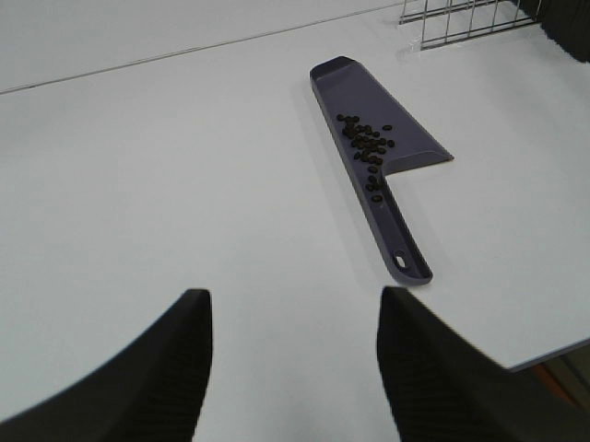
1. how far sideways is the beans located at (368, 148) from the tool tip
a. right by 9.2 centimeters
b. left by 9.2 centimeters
a
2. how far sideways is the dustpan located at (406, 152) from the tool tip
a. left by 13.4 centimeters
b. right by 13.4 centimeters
b
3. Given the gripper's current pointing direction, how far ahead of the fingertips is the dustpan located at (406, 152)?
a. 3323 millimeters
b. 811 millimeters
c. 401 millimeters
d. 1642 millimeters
c
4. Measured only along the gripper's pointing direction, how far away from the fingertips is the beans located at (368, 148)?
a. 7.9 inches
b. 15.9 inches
b
